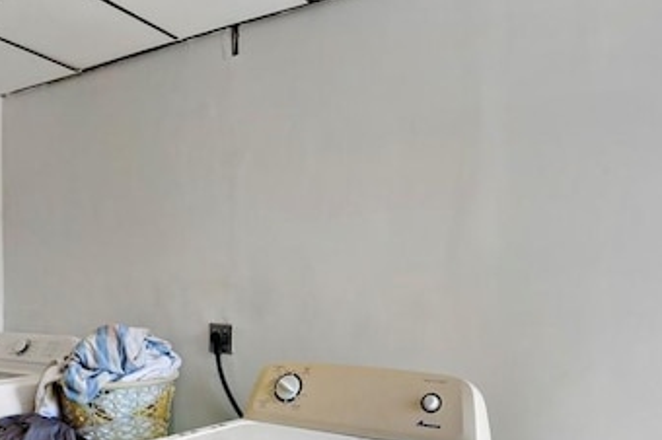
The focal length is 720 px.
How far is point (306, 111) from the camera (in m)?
2.619
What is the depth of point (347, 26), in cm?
252.9
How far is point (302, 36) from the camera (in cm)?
262.6
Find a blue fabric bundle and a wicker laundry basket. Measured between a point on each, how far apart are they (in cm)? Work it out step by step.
Blue fabric bundle: pixel (115, 361), depth ≈ 266.9 cm
Wicker laundry basket: pixel (123, 413), depth ≈ 264.3 cm
Offset across the image ≈ 19.5 cm
Depth offset = 266.9 - 264.3 = 2.6 cm
Total distance = √(offset across the image² + depth offset²) = √(19.5² + 2.6²) = 19.7 cm
